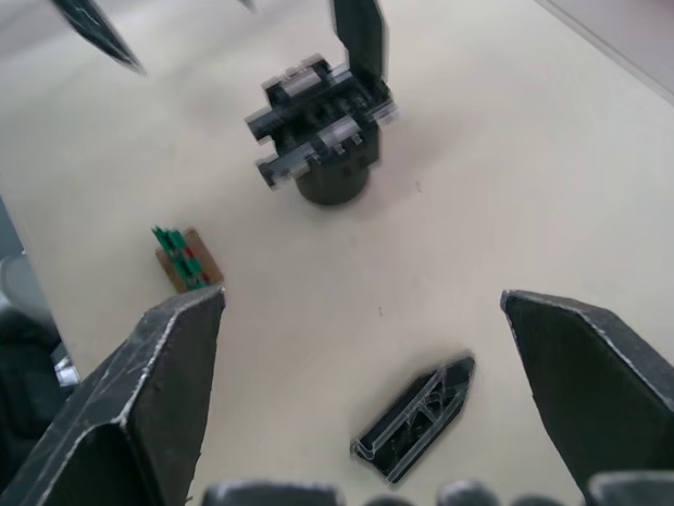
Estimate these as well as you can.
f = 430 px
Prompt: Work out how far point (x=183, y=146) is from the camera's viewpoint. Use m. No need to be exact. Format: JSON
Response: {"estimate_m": 0.28}

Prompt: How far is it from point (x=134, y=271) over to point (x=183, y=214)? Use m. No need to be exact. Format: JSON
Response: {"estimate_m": 0.04}

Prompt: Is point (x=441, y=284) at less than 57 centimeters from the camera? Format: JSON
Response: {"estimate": true}

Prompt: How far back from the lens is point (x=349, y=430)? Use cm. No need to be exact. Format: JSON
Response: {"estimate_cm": 21}

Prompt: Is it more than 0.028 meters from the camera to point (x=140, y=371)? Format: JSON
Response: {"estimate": true}

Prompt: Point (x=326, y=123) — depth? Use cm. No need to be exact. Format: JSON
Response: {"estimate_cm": 21}

